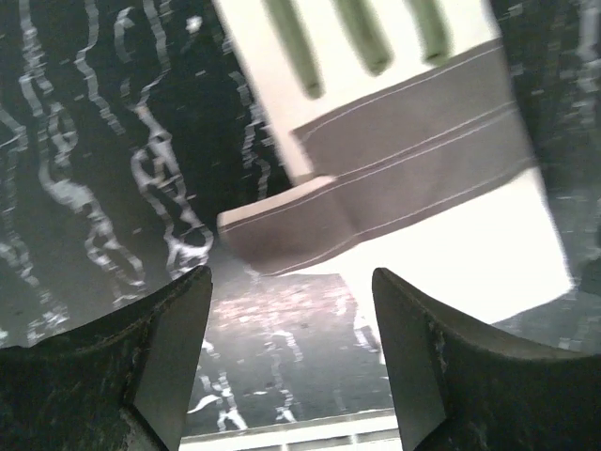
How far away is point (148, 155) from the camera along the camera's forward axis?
0.707 ft

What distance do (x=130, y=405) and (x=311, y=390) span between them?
19.2 centimetres

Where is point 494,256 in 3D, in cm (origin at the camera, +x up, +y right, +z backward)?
(-1.8, 12.8, -23.3)

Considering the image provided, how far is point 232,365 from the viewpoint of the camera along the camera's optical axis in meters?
0.243

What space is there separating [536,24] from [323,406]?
0.883 feet

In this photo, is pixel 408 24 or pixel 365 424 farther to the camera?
pixel 365 424

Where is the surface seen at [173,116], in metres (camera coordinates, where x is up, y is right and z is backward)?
(0.065, -0.069, -0.212)

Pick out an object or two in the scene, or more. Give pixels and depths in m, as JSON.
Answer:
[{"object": "glove", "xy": [412, 178], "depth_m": 0.217}]

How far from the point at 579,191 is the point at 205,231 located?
0.768 ft

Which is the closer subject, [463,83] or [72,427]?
[72,427]

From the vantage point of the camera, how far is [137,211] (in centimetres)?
22.2

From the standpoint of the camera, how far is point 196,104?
0.211m

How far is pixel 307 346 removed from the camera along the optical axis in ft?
0.794

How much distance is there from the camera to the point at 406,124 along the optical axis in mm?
212

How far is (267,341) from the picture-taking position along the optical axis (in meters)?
0.241

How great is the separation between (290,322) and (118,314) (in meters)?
0.157

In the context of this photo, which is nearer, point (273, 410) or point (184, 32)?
point (184, 32)

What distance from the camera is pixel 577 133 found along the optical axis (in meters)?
0.220
